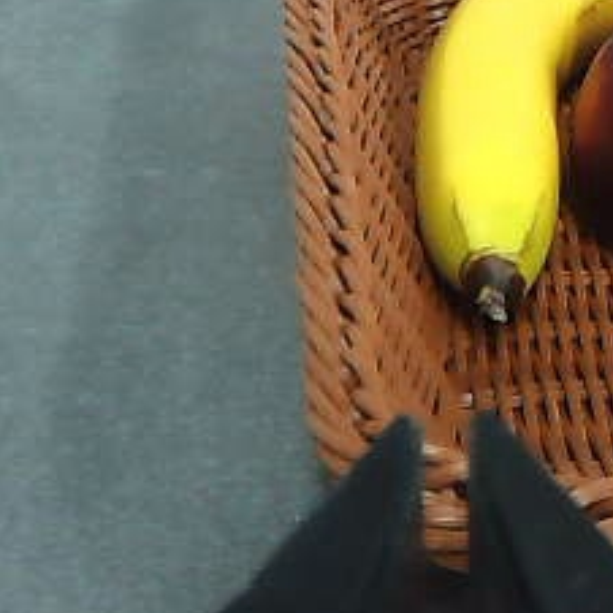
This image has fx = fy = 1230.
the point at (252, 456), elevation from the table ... 0.000 meters
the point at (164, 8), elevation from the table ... 0.000 meters
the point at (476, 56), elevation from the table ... 0.048 meters
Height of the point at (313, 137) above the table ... 0.058 meters
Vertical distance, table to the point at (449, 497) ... 0.061 meters
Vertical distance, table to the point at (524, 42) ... 0.047 meters
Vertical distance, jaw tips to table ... 0.115 meters
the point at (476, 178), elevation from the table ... 0.044 meters
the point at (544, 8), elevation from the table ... 0.048 meters
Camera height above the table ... 0.207 meters
